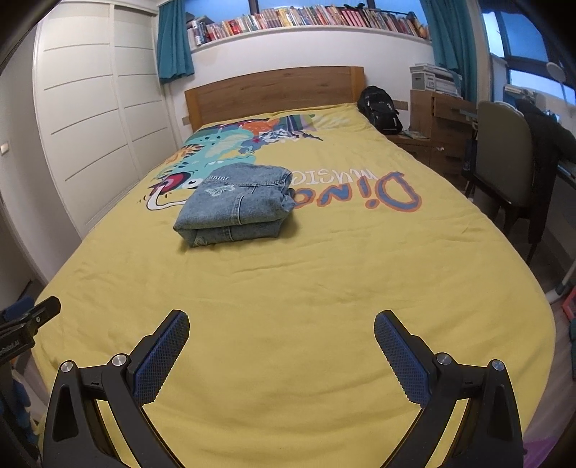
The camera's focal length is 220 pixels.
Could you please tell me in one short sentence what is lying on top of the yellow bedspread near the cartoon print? Folded blue denim clothing is lying on the yellow bedspread.
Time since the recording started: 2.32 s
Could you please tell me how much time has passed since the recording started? 2.32 seconds
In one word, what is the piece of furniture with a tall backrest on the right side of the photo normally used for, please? Sitting
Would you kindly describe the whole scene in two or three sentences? This is a bedroom seen from the foot of a large bed, with dark gripper fingers visible in the foreground. The bed has a yellow cover with a colourful cartoon print, and some folded denim lies on it. Around the bed are a white wardrobe, a row of books on a high ledge, teal curtains, and a chair on the right.
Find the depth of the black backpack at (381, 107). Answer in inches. 53.8 inches.
